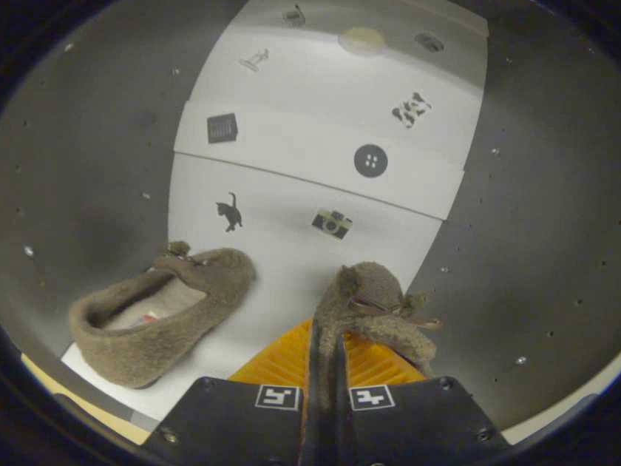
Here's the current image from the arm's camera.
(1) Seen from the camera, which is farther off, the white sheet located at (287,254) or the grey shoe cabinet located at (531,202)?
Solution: white sheet
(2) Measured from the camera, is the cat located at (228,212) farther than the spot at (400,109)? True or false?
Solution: true
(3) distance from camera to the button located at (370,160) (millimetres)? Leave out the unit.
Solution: 249
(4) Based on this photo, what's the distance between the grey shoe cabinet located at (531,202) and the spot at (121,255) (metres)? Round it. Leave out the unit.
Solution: 0.39
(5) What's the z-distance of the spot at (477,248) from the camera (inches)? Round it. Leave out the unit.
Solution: 8
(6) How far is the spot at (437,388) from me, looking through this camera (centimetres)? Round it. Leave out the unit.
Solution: 6
